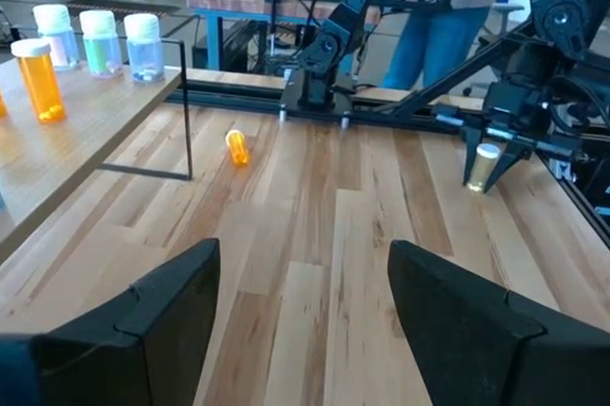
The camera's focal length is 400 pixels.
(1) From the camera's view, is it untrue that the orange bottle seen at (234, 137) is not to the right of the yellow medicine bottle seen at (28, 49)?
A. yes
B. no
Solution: A
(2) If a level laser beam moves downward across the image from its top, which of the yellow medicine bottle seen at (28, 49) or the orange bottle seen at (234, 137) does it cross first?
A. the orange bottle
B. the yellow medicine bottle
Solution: B
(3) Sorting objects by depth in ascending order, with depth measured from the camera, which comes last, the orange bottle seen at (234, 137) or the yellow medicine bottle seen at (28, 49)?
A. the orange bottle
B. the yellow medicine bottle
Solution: A
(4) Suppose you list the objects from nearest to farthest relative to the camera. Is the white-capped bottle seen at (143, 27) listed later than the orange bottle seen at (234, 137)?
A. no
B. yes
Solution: A
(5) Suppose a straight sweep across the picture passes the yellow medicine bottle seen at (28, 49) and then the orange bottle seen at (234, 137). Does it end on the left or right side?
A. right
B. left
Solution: A
